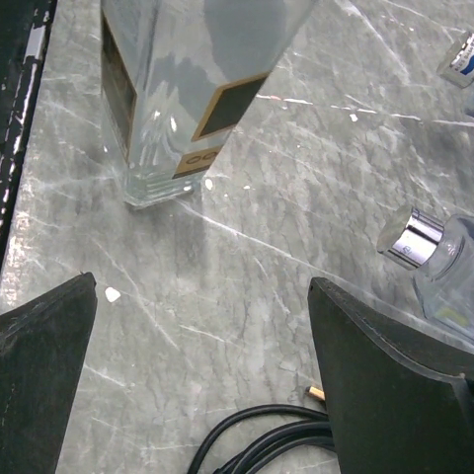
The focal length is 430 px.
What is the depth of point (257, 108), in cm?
34.9
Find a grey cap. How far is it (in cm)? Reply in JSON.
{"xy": [413, 231], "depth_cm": 23.9}
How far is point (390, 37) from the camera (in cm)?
39.9
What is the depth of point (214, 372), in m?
0.279
